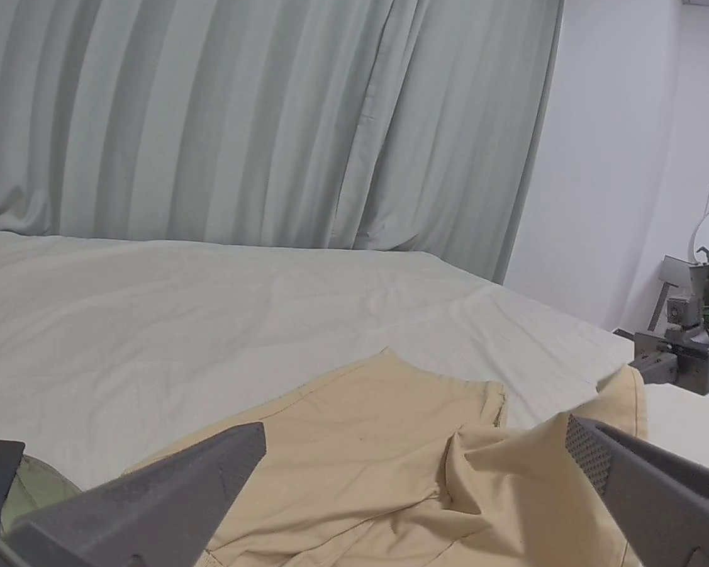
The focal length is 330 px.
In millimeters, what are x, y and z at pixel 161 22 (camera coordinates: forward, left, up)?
(725, 599, 736)

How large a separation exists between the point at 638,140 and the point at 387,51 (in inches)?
65.76

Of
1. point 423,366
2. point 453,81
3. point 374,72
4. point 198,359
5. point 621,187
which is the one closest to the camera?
point 198,359

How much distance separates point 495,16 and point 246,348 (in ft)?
6.562

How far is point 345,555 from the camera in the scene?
0.227 metres

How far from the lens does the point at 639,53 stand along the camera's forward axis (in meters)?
1.297

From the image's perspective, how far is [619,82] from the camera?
143.7 cm

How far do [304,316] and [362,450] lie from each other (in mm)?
376

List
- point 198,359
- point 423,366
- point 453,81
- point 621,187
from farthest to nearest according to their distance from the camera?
point 621,187
point 453,81
point 423,366
point 198,359

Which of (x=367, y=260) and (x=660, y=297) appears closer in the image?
(x=367, y=260)

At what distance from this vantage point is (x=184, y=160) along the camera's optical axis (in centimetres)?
97.5

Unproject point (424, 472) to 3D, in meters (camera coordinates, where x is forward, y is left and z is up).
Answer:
(0.300, -0.065, -0.191)

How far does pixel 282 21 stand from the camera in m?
0.919

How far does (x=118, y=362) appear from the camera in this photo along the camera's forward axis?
0.400m

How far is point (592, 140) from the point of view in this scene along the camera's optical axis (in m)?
1.645

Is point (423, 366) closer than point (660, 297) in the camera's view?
Yes

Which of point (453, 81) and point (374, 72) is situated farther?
point (453, 81)

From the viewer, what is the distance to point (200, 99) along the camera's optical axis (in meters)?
0.915

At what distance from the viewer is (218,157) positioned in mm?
1008

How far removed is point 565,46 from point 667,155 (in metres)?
1.120

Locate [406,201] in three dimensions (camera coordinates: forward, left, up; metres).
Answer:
(1.507, -0.239, 0.388)

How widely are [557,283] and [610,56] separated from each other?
162.0cm

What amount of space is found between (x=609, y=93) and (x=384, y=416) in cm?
237.8
